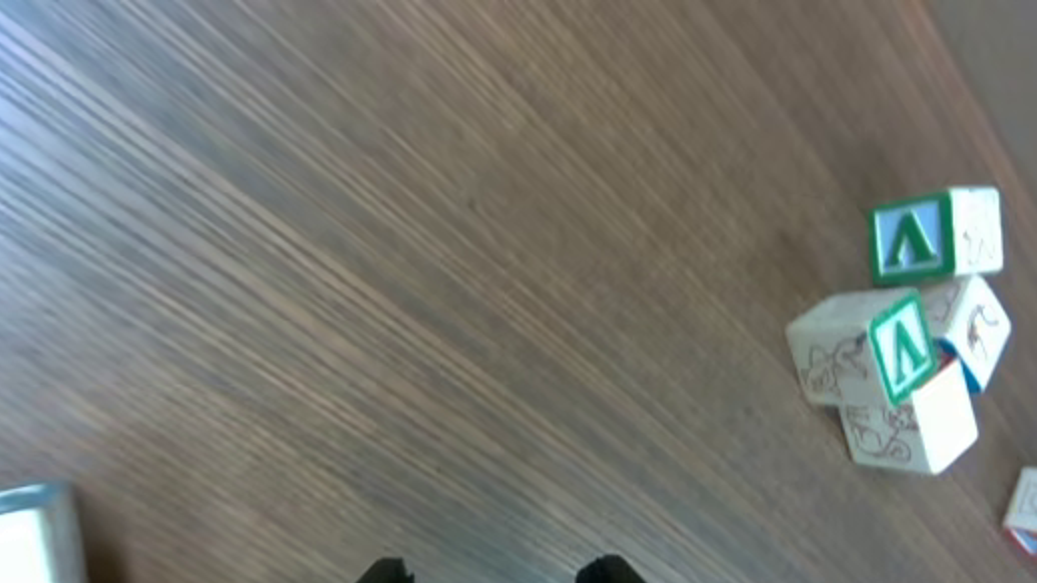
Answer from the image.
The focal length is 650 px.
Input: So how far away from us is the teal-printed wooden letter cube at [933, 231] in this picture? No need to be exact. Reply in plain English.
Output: The teal-printed wooden letter cube at [933, 231] sits 22cm from the camera.
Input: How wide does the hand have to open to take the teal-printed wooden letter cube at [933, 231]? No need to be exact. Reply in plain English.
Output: The teal-printed wooden letter cube at [933, 231] is approximately 3cm in width.
